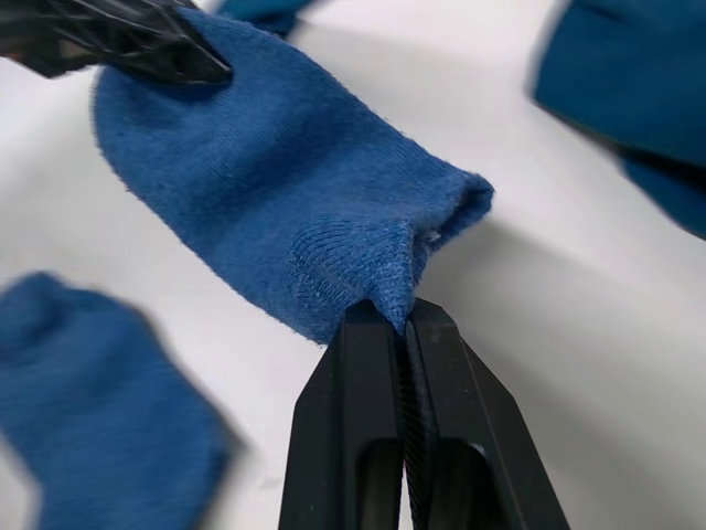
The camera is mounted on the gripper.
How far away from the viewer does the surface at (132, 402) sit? 173 millimetres
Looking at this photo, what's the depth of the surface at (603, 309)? 143 millimetres
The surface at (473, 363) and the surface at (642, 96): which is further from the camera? the surface at (642, 96)
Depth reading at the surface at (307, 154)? 152 millimetres
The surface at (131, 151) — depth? 154 millimetres
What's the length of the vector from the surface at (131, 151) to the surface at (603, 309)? 173 millimetres
